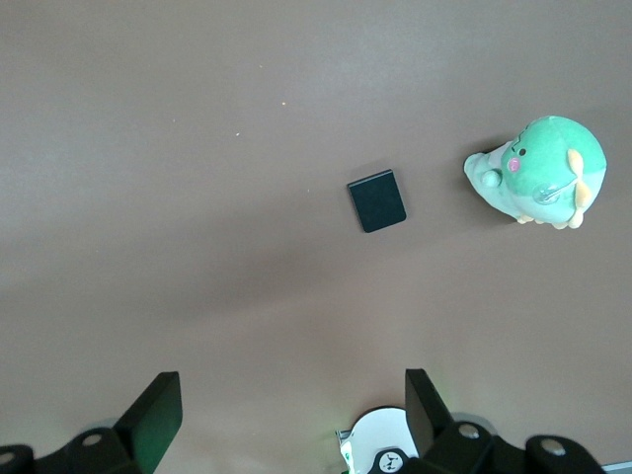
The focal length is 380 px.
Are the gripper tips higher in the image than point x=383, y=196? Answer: No.
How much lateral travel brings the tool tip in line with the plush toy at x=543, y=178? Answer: Estimate: 10.4 inches to the right.
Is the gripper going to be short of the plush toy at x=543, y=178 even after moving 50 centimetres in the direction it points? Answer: no
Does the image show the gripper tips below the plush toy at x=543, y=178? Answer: Yes.
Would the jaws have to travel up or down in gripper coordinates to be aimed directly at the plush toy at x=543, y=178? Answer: Move up.
